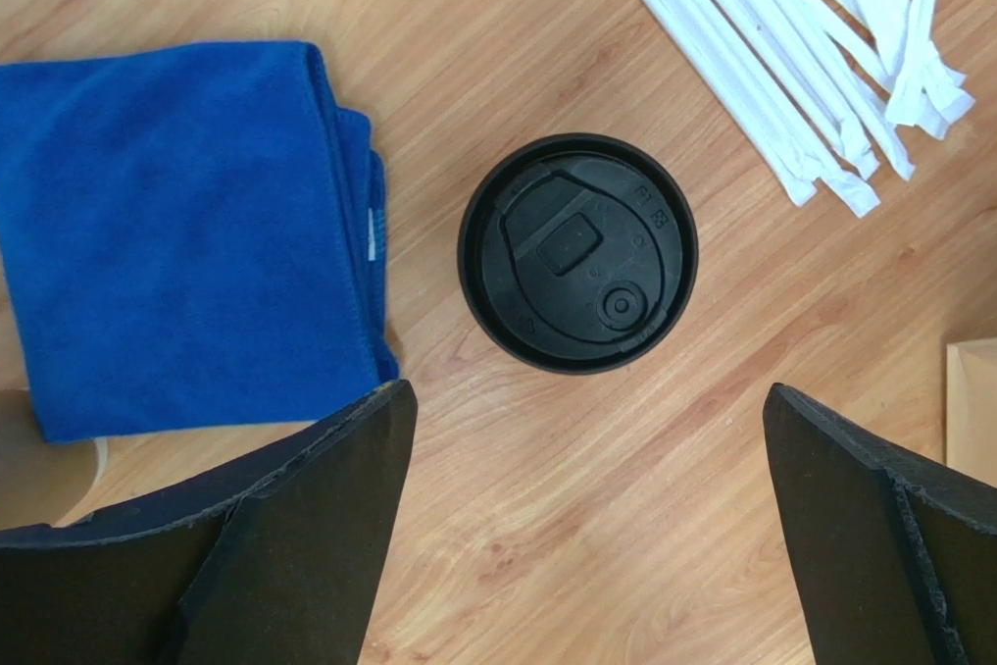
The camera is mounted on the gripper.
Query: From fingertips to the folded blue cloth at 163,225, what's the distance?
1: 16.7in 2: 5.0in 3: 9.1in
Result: 3
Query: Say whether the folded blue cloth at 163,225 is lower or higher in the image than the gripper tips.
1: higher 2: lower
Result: 1
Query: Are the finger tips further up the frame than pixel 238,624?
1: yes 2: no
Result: 1
